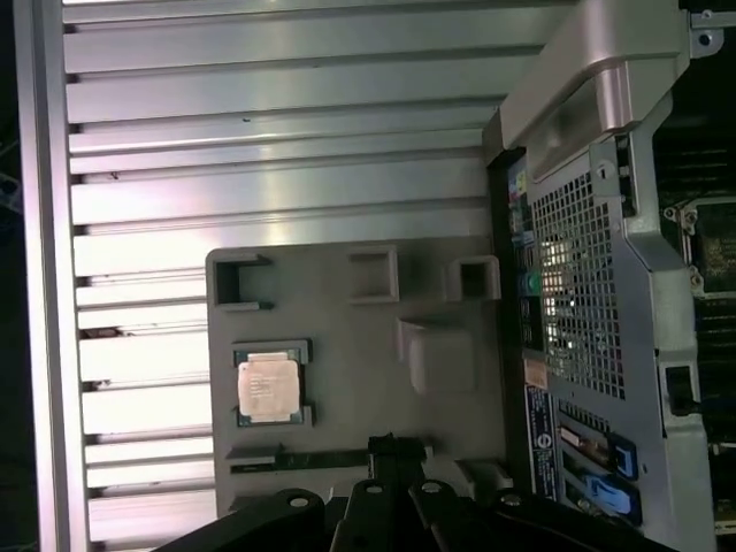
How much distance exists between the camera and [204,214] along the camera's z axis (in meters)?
0.348

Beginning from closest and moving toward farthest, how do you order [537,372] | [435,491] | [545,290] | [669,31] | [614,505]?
[435,491] → [669,31] → [614,505] → [545,290] → [537,372]

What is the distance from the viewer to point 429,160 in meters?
0.353

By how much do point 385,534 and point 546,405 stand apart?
0.269 m

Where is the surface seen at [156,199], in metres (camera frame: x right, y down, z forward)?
(-0.162, -0.063, 0.347)

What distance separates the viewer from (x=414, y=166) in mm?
353

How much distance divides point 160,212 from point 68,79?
12.9 centimetres

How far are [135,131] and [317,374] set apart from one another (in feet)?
0.768

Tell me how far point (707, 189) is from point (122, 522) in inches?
19.95

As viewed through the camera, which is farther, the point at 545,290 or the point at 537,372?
the point at 537,372

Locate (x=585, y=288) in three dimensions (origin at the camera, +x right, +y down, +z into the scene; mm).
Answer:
(114, 3, 236)

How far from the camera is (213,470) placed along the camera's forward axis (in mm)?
341

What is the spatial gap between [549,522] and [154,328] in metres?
0.319

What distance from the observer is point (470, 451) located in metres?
0.339

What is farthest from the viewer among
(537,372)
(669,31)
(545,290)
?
(537,372)

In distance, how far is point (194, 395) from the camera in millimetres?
342

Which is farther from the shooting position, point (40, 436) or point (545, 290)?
point (40, 436)

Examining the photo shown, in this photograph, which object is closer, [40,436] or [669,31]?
[669,31]

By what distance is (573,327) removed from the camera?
0.253 meters

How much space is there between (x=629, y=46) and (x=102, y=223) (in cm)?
35.6

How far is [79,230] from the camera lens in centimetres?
34.8

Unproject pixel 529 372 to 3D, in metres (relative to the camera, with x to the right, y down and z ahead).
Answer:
(0.114, 0.064, 0.320)

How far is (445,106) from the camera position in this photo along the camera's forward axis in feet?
1.165
